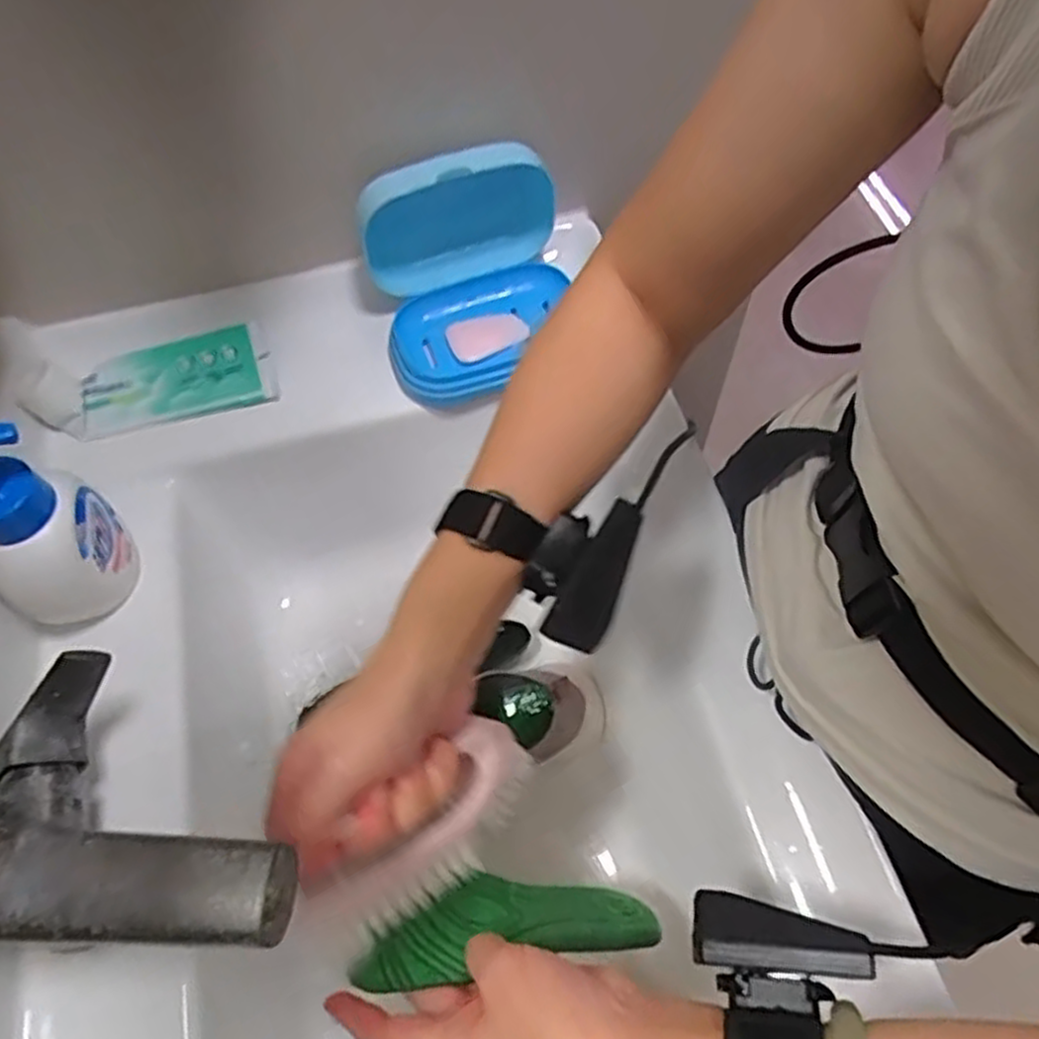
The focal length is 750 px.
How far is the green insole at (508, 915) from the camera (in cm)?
39.2
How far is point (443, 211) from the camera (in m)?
0.539
